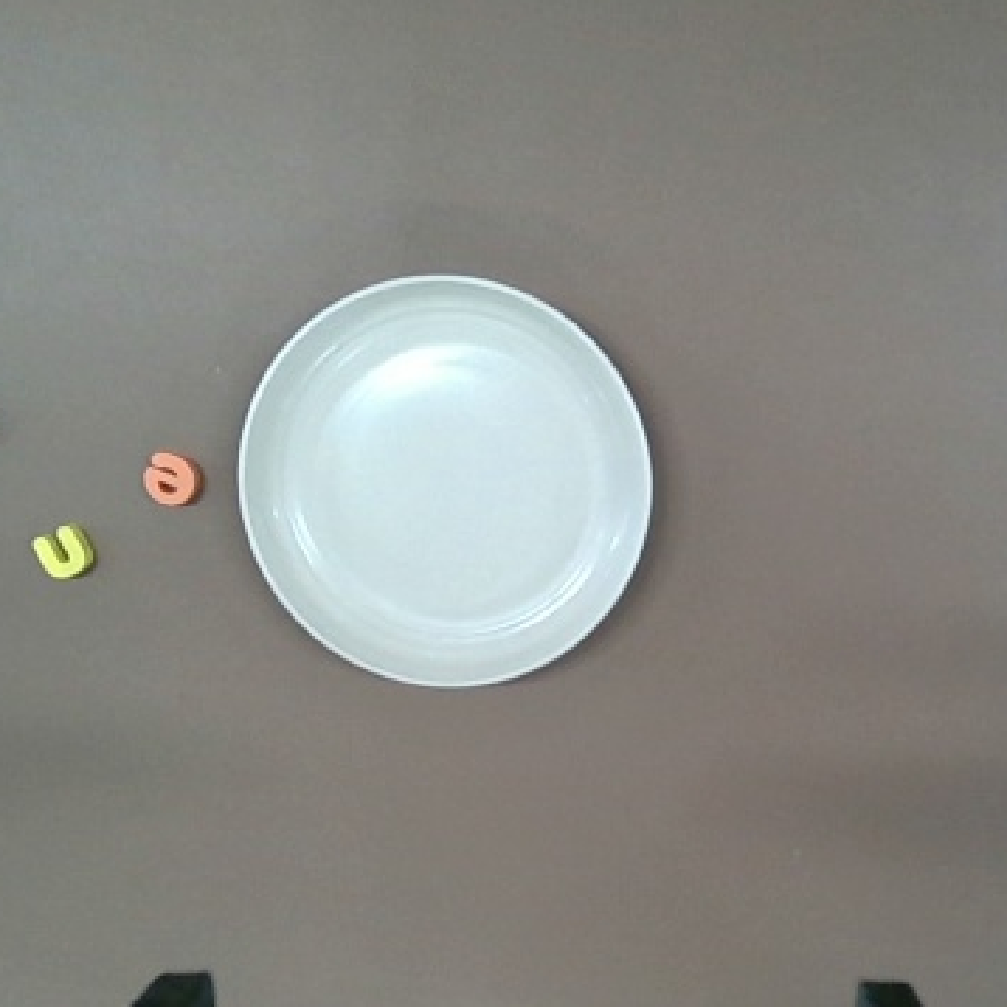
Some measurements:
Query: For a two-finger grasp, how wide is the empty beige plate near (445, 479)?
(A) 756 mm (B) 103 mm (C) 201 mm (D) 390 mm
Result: C
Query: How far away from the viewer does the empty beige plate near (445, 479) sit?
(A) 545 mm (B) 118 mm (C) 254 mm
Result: A
